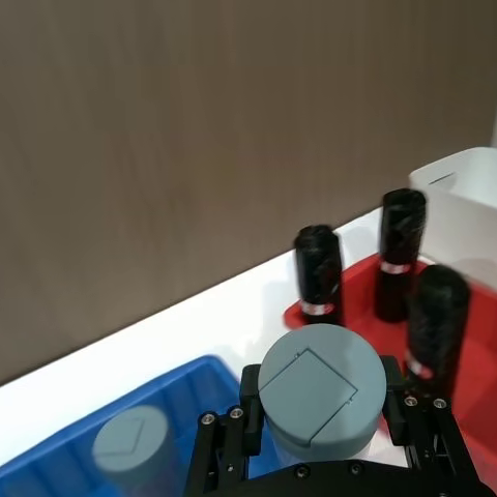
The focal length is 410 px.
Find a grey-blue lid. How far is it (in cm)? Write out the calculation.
Location: (321, 375)
Edges: (260, 392), (385, 392)
Size in pixels = 385 - 260 = 125 px
Actual size ≈ 5.0 cm
Depth = focal length * actual size / size in pixels = 410 * 5.0 / 125 = 16.4 cm
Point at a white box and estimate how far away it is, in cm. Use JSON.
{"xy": [485, 237], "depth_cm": 50.0}
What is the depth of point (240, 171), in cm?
53.0
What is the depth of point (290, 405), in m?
0.160
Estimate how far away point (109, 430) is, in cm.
27.8
